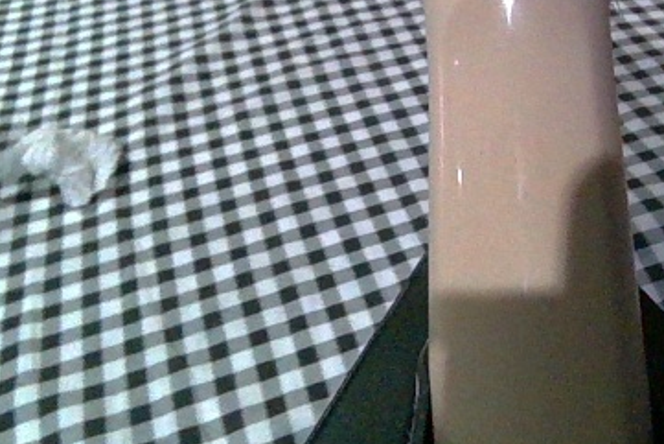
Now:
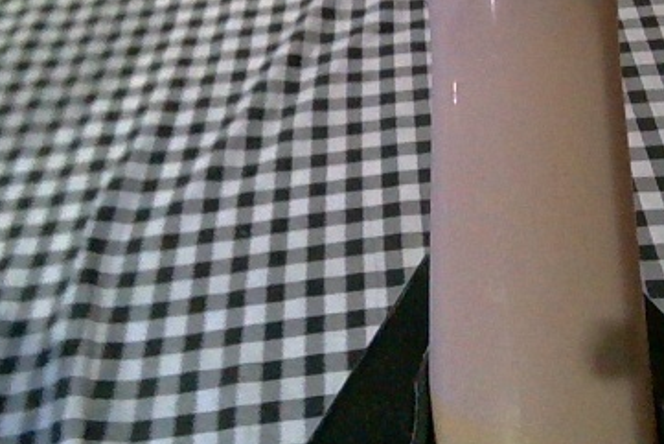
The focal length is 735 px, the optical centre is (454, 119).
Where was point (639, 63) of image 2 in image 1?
hidden
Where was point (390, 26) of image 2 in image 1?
[329, 26]
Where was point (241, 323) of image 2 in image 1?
[273, 230]
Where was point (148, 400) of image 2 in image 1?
[207, 298]
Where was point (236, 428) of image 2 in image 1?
[295, 296]
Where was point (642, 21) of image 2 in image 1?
out of view
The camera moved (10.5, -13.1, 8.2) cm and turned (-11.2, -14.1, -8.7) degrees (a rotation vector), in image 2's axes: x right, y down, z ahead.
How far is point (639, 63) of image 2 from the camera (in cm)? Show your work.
Match in image 1: hidden, so can't triangulate
Estimated depth ≈ 43.5 cm
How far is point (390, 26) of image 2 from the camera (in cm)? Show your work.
Match in image 1: (329, 26)
Lens distortion: small
Corrected for the turn = (329, 26) rotated by (11.2, 14.1, 8.7) degrees = (537, -129)
Shift in y = -129 − 26 = -155 px
Pixels from centre = -129 − 119 = -248 px
Depth = (focal length × move down − pixels from centre × move ahead) ÷ shift = (735 × (-13.1) − (-248) × 8.2) ÷ (-155) = (-9628.5 − (-2033.6)) ÷ (-155) = -7594.9 ÷ (-155) = 49.0 cm
